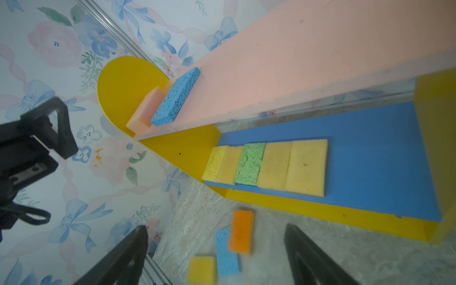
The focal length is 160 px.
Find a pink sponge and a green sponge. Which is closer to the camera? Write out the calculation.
Pink sponge: pixel (145, 110), depth ~ 35.4 cm
Green sponge: pixel (249, 164), depth ~ 44.1 cm
Depths: 35.4 < 44.1
Closer to the camera: pink sponge
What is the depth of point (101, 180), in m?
0.643
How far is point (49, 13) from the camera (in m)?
0.557
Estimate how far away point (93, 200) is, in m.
0.627
